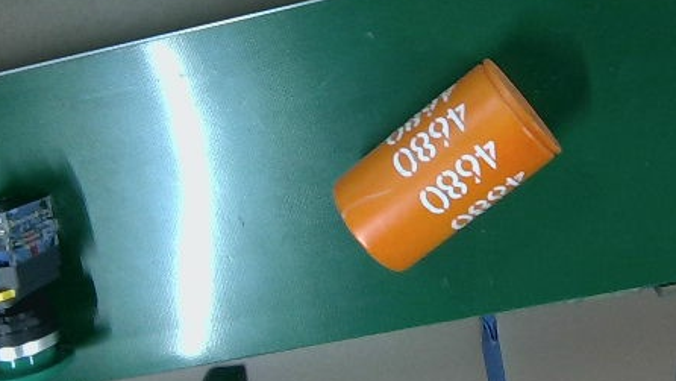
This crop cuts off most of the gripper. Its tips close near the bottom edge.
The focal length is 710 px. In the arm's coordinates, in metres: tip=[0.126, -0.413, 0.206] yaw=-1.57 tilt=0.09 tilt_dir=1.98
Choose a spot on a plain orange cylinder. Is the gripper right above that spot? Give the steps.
Plain orange cylinder: at (472, 146)
Where the gripper would land: (461, 232)
Error right in the image ≈ 0.005 m
Error up in the image ≈ 0.036 m
Image right, in the arm's axes = (cos(yaw), sin(yaw)) = (cos(-1.57), sin(-1.57)) = (0.001, -1.000)
Image up, in the arm's axes = (-sin(yaw), cos(yaw)) = (1.000, 0.001)
Move = error right * image right + error up * image up = 0.005 * (0.001, -1.000) + 0.036 * (1.000, 0.001) = (0.036, -0.005) m
New position = tip + move = (0.126, -0.413) + (0.036, -0.005) = (0.162, -0.418) m
Distance to move = sqrt(0.036^2 + (-0.005)^2) = 0.036 m
Lined up (within 0.02 m)? 0.036 >= 0.02, so no
